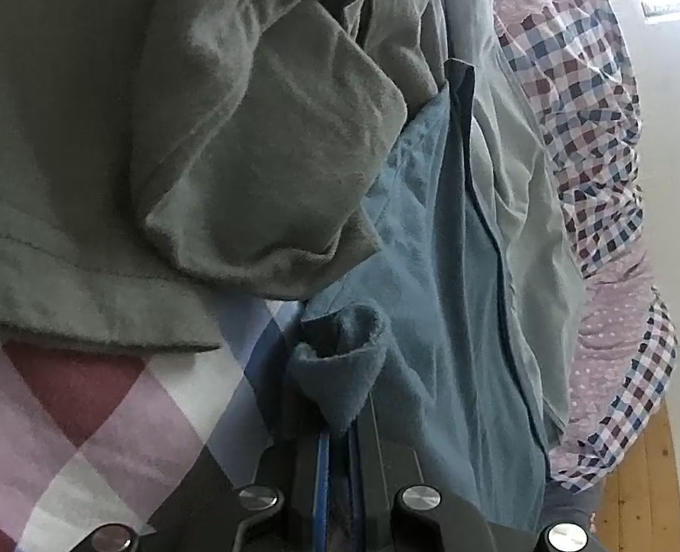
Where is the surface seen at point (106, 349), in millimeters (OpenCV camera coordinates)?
(-44, 14, 81)

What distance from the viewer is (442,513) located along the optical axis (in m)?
0.073

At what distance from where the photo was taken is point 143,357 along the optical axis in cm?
8.9

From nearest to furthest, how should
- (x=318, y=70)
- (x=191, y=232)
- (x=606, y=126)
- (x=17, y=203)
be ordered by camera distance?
(x=17, y=203), (x=191, y=232), (x=318, y=70), (x=606, y=126)

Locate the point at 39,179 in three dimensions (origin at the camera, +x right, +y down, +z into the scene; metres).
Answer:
(-0.052, -0.017, 0.069)

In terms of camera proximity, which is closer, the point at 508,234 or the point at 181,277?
the point at 181,277

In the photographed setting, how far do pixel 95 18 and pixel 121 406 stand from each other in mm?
76

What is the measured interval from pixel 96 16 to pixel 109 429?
0.080 meters

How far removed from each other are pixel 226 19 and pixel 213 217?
1.70 inches

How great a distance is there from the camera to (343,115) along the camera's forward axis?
0.404ft

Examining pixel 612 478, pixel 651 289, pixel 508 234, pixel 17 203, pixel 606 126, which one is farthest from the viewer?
pixel 612 478

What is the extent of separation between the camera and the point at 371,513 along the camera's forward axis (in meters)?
0.077

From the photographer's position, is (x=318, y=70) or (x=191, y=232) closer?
(x=191, y=232)

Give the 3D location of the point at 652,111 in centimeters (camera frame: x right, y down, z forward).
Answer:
(86.6, -45.8, 104.0)

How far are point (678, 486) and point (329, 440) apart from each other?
4.744 ft

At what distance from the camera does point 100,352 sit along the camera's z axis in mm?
80

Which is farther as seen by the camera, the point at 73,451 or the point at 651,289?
the point at 651,289

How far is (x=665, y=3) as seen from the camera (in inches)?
35.17

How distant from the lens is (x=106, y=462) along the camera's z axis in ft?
0.256

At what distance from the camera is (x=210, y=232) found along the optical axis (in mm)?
99

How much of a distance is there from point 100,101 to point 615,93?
893 millimetres

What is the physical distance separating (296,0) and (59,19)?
0.206 ft

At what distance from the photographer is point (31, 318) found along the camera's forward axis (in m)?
0.066
